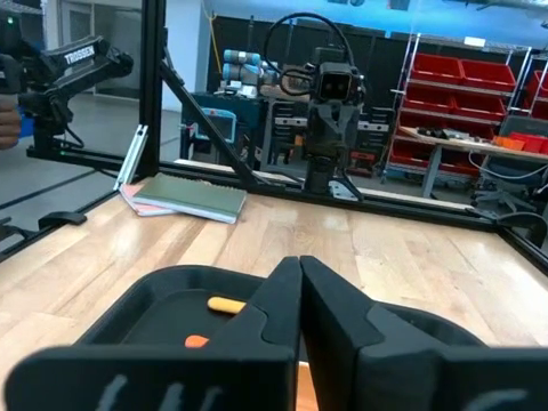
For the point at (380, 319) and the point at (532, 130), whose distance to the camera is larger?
That would be the point at (532, 130).
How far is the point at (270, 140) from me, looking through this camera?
Approximately 284.1 cm.
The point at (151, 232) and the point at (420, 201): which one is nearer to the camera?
The point at (151, 232), I think.
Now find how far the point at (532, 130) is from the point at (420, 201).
About 338.6 cm, straight-line.
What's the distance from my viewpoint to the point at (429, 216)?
Close to 72.7 cm.
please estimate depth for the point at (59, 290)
Maybe 36.9 cm.
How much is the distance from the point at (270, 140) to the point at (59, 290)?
Looks like 254.7 cm.
